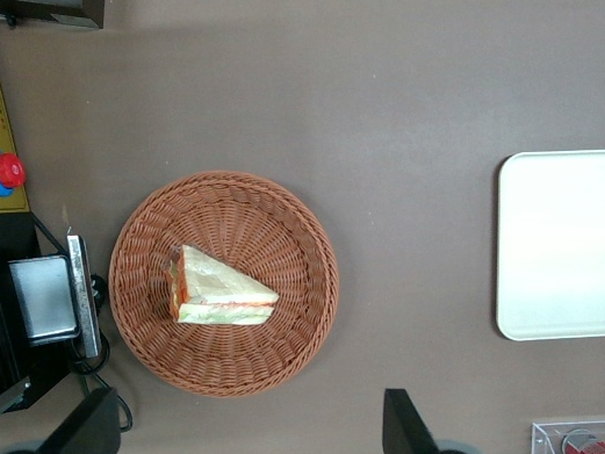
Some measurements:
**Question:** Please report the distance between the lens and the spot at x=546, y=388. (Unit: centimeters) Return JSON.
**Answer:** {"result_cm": 66.0}

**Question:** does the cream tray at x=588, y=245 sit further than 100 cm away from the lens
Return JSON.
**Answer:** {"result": false}

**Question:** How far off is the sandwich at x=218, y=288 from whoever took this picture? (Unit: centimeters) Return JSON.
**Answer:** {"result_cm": 52.5}

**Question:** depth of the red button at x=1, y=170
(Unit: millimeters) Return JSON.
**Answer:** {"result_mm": 516}

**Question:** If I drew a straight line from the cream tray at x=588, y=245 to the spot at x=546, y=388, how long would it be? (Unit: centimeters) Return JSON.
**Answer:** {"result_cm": 21.7}

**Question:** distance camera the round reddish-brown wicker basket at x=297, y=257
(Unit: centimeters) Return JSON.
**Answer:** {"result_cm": 60.8}

